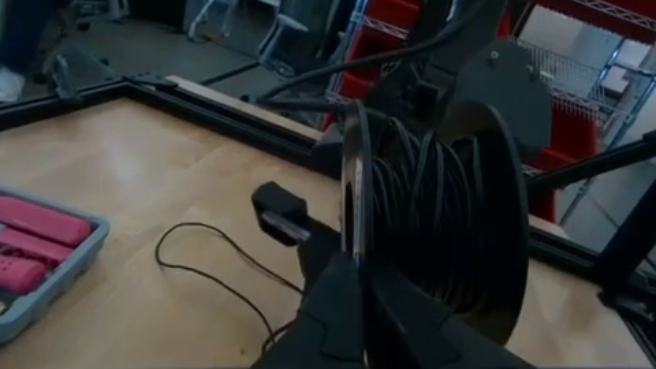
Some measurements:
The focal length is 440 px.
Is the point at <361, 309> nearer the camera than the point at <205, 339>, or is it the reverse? The point at <361, 309>.
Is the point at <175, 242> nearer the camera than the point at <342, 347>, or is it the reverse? The point at <342, 347>.
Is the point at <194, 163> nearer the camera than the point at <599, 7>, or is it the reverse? The point at <194, 163>.
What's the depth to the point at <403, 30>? 1715 mm.
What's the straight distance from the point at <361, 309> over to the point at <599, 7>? 1883 mm.
